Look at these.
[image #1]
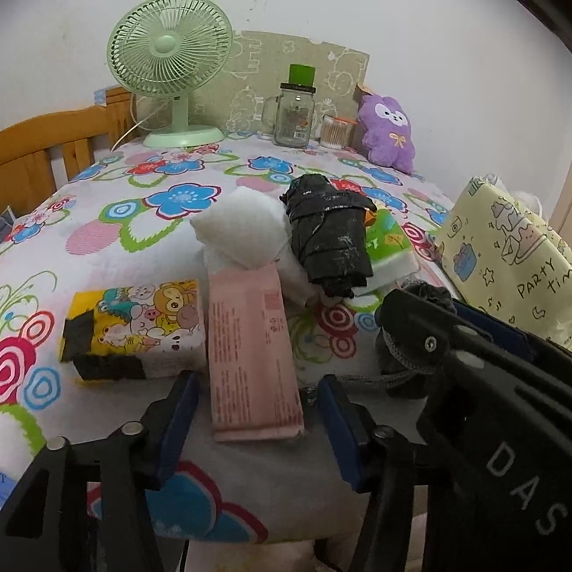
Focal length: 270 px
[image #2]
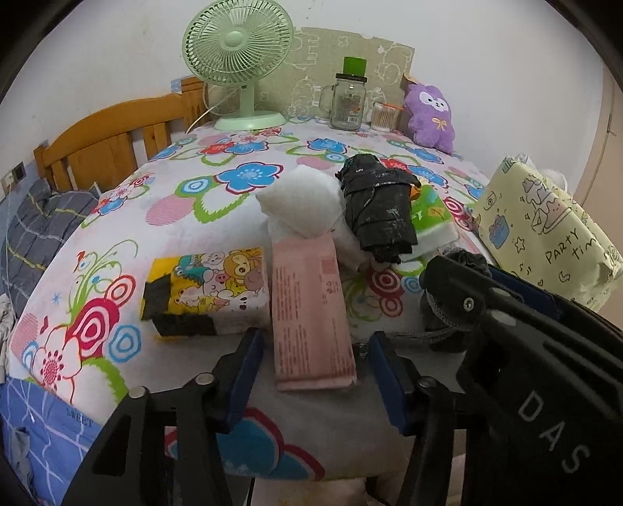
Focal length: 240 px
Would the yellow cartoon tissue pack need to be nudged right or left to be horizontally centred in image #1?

Right

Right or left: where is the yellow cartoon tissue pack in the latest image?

Left

